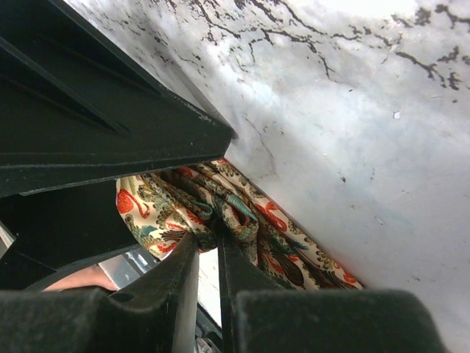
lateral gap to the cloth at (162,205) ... Left by 2.0 cm
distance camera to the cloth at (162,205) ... 13.6 cm
